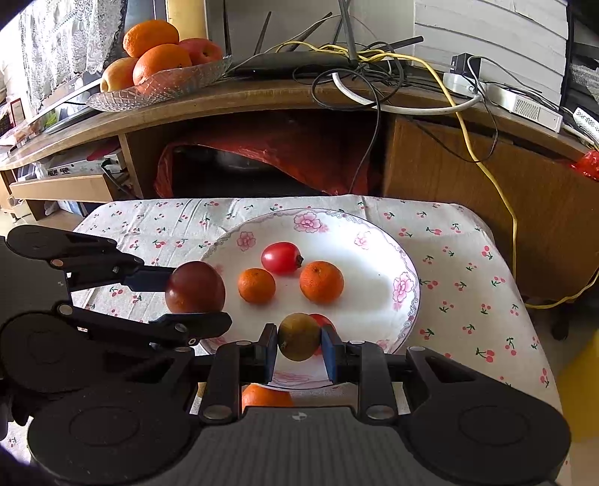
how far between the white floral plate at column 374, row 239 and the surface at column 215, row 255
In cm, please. roughly 14.4 cm
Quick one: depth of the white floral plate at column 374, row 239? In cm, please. roughly 24.4 cm
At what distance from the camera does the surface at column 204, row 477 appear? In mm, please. roughly 36 mm
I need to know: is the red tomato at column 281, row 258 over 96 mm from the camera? yes
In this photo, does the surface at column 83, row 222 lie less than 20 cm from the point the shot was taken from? no
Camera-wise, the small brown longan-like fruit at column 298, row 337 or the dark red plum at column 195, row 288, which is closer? the small brown longan-like fruit
